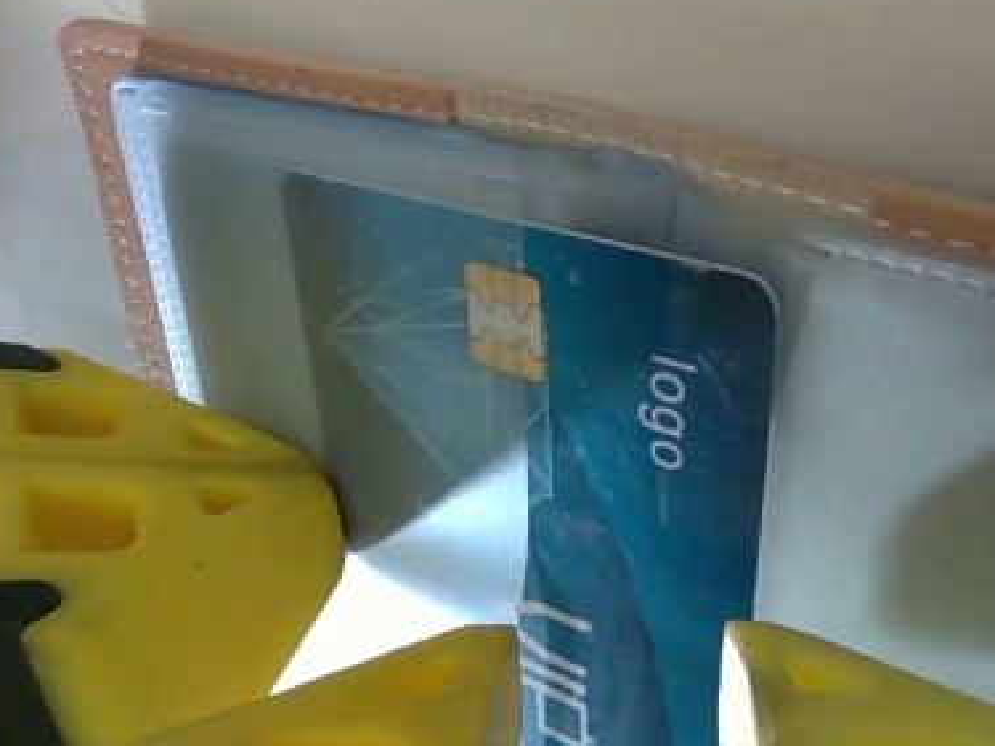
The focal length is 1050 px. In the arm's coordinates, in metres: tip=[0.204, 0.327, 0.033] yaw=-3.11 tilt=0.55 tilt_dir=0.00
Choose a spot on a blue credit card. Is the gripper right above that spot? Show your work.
Blue credit card: at (654, 410)
Spot straight below the gripper: (670, 617)
Gap right in the picture ≈ -0.002 m
Gap up in the picture ≈ 0.022 m
Picture right, in the arm's axes = (cos(yaw), sin(yaw)) = (cos(-3.11), sin(-3.11)) = (-1.000, -0.032)
Picture up, in the arm's axes = (-sin(yaw), cos(yaw)) = (0.032, -1.000)
Move = gap right × picture right + gap up × picture up = -0.002 × (-1.000, -0.032) + 0.022 × (0.032, -1.000) = (0.003, -0.022) m
New position = tip + move = (0.204, 0.327) + (0.003, -0.022) = (0.207, 0.305) m
Distance to move = √(0.003² + (-0.022)²) = 0.022 m
Lined up (within 0.02 m)? 0.022 ≥ 0.02, so no
